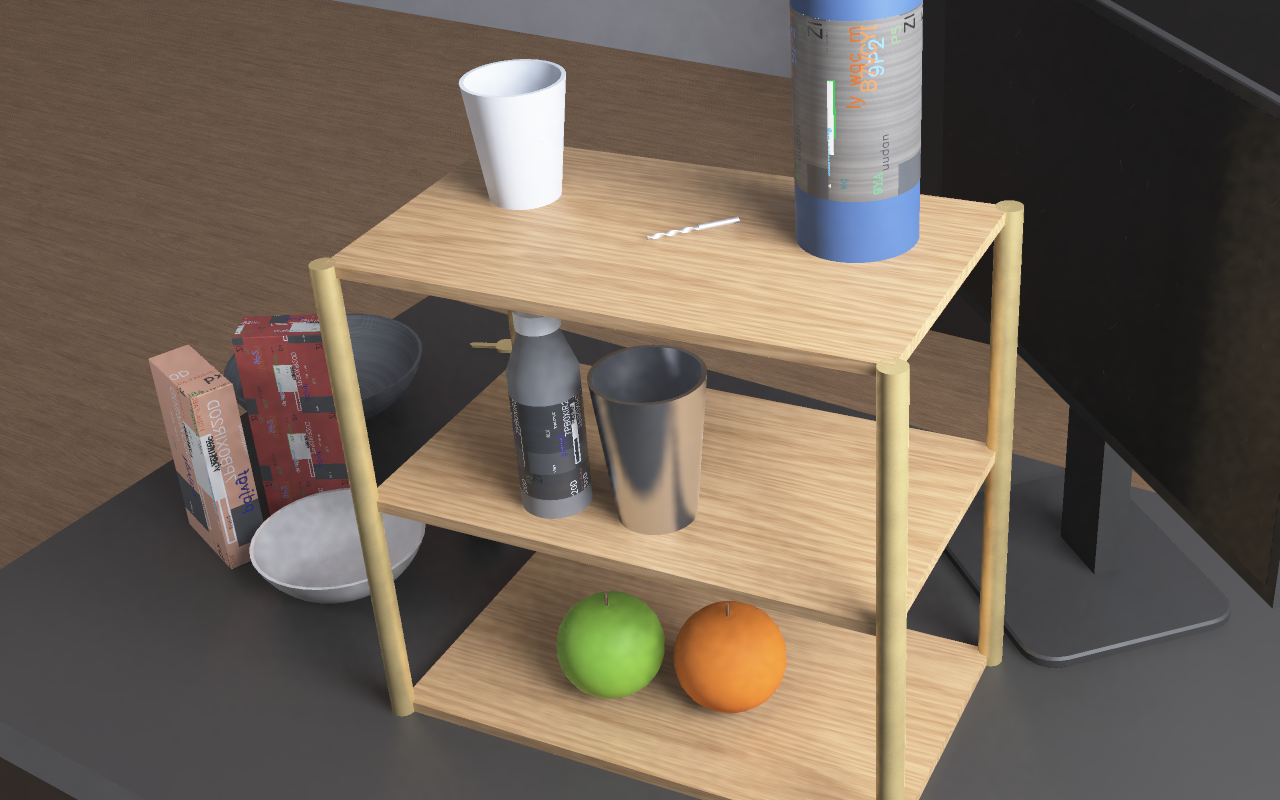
what is distance between the monitor at 1124,311 and the spot at 727,51
[m] Number only.
Answer: 3.86
Please tell me the depth of the monitor at 1124,311 as seen from the camera. [m] Number only.
Answer: 1.18
When you look at this picture and think about how far things are from the camera, which would you say is nearer, the spot at 579,29 or the key at 499,345?
Answer: key at 499,345
Need to know how much deeper the spot at 727,51 is than the box at 290,406. [m] Number only.
Answer: 3.50
